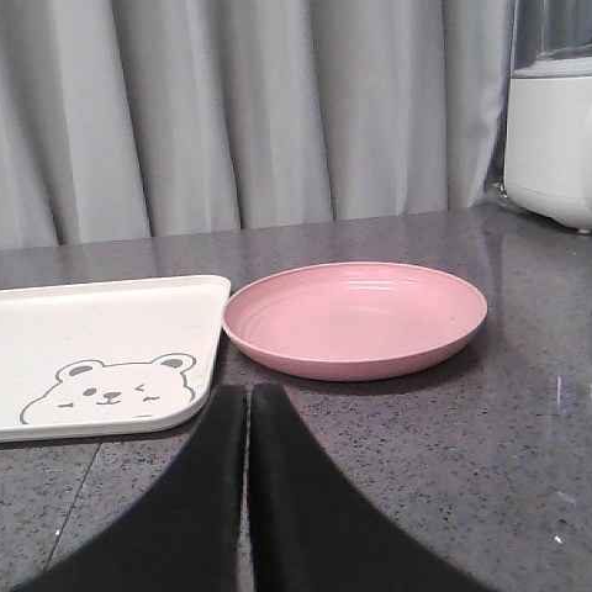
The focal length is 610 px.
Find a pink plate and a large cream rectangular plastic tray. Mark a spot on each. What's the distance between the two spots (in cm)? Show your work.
Pink plate: pixel (333, 321), depth ≈ 49.4 cm
Large cream rectangular plastic tray: pixel (111, 357), depth ≈ 47.7 cm
Gap in the image plane ≈ 17.7 cm
Depth gap = 49.4 − 47.7 = 1.7 cm
Straight-line distance = √(gap in the image plane² + depth gap²) = √(17.7² + 1.7²) = 17.8 cm
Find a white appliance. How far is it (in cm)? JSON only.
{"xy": [575, 136], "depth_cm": 62.5}
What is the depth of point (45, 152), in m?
0.840
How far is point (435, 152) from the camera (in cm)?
81.8
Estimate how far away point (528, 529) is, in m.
0.274
